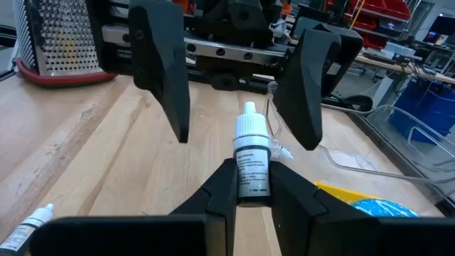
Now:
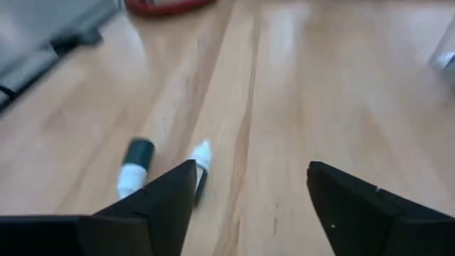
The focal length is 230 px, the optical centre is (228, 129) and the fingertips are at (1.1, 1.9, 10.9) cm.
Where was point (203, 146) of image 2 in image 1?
[46, 208]
